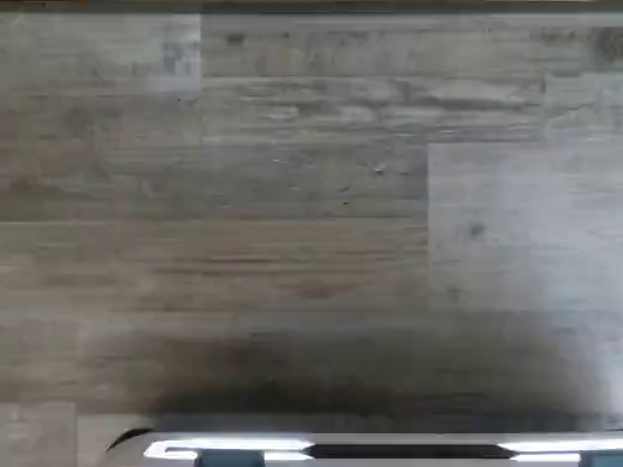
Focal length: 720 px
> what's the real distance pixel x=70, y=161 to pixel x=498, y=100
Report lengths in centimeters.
That's roughly 47.4cm.
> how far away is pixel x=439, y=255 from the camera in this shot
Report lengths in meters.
It's 0.794m away.
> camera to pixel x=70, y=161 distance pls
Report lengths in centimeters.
It's about 80.2cm away.
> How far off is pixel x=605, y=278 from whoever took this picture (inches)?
Estimated at 31.1in.
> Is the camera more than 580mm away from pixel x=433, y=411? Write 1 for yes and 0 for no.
1
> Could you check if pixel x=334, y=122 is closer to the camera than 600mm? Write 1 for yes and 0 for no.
0
